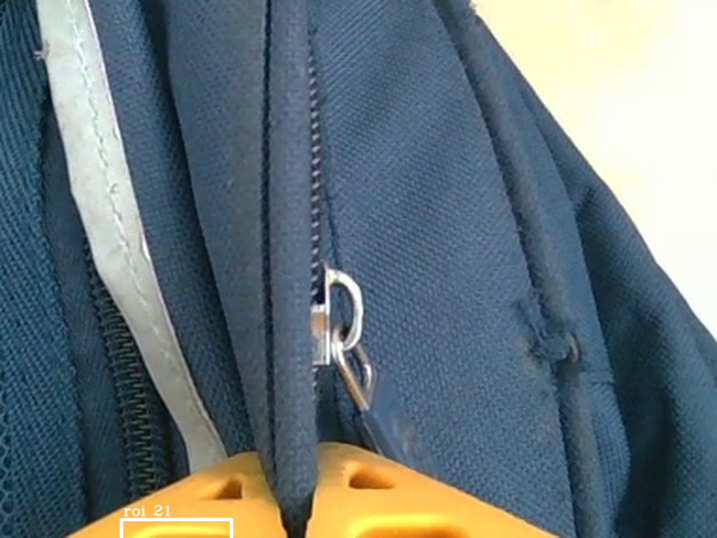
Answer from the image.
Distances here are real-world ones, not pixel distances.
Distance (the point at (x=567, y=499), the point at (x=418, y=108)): 2.8 inches
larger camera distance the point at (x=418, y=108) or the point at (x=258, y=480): the point at (x=418, y=108)
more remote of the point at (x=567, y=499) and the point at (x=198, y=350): the point at (x=567, y=499)
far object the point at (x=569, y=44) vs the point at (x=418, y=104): the point at (x=569, y=44)
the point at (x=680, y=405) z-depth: 6.1 inches
